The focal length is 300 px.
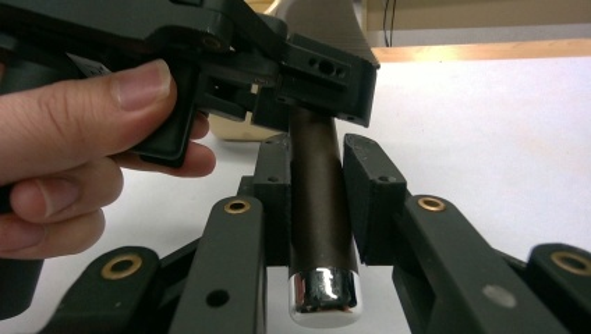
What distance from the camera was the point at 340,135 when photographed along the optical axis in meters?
0.284

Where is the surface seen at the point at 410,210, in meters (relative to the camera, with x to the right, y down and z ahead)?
(0.027, 0.011, 0.072)

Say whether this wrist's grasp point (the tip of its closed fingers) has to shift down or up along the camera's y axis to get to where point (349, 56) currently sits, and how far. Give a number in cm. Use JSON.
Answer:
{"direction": "up", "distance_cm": 4.1}

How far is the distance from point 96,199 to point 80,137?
0.033m

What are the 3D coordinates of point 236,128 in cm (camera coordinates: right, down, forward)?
(-5.4, -3.5, 27.8)

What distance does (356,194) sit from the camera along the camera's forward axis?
3.40 inches

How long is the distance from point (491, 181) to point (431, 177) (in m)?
0.039

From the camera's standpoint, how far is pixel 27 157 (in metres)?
0.084

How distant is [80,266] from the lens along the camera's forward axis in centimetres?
21.0

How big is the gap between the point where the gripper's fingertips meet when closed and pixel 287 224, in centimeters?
3.6

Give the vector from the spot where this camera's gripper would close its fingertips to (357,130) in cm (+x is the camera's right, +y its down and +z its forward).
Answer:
(5.0, -4.1, 17.4)

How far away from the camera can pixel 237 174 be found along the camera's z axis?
0.261 meters

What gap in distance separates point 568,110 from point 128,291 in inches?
13.54

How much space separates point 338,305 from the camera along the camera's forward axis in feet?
0.239

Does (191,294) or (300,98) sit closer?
(191,294)

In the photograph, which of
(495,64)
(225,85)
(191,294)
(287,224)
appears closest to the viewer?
(191,294)

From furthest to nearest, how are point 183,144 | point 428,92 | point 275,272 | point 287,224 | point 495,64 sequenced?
point 495,64 → point 428,92 → point 275,272 → point 183,144 → point 287,224

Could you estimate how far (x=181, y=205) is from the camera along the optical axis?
24.2 cm

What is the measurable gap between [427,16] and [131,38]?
6.029ft

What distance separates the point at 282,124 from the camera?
148mm

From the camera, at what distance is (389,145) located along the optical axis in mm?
261

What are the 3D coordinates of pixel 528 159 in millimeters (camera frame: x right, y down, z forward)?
(174, -5, 224)

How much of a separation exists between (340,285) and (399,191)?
28 millimetres

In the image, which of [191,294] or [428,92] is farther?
[428,92]

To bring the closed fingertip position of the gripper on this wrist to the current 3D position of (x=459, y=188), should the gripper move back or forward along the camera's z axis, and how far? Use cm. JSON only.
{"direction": "forward", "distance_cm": 10.1}

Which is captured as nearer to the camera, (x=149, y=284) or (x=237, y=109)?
(x=149, y=284)
